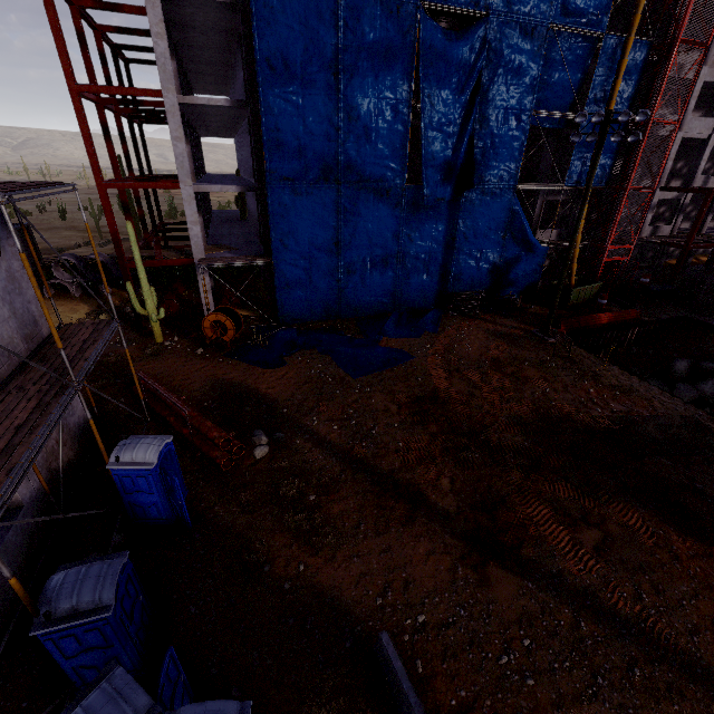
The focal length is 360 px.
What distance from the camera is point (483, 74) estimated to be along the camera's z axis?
19.6m

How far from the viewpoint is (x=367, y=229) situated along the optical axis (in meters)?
21.4

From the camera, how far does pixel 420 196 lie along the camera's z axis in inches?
850

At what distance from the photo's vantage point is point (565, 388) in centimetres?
1658

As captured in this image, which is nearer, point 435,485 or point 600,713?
point 600,713

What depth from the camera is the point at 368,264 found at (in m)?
22.5

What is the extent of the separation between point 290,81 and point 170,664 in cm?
2129

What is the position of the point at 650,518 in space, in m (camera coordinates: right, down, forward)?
(8.65, 4.74, 10.51)

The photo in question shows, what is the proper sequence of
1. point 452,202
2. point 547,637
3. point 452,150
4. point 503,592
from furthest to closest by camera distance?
1. point 452,202
2. point 452,150
3. point 503,592
4. point 547,637

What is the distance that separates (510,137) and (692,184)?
69.7 ft

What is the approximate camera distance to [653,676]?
710 cm

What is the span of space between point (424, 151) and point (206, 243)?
1514 centimetres

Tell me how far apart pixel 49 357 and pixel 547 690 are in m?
13.5

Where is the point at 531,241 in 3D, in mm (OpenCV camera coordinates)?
(12219, -8081, 24984)

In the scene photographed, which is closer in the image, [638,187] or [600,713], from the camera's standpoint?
[600,713]

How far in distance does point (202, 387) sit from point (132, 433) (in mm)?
3545

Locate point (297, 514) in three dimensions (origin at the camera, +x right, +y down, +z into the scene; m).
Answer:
(-1.72, 4.56, 10.30)

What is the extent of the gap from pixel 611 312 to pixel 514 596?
71.9ft

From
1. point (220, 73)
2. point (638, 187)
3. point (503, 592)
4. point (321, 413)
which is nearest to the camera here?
point (503, 592)

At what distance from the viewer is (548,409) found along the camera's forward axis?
50.1 ft

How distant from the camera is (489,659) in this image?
735 cm

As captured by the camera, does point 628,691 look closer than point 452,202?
Yes

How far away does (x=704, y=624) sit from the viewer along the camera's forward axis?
8.02 meters
